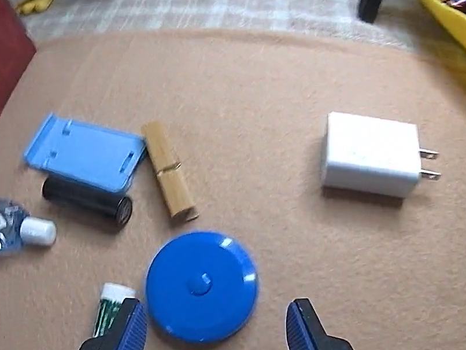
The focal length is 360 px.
(1) After turning the picture upside down, would the blue round disc end up nearer the bottom edge than the white charger?
A: no
B: yes
Solution: A
(2) If I nudge the white charger away from the blue round disc, which way does it travel in the photo, left or right?
A: right
B: left
Solution: A
(3) If the white charger tows the blue round disc behind it, which way is the pair heading in the image, right or left?
A: right
B: left
Solution: A
(4) Suppose you tipped the photo onto its side so its top edge faced right. Which of the white charger or the blue round disc would sit nearer the left edge?
A: the blue round disc
B: the white charger
Solution: A
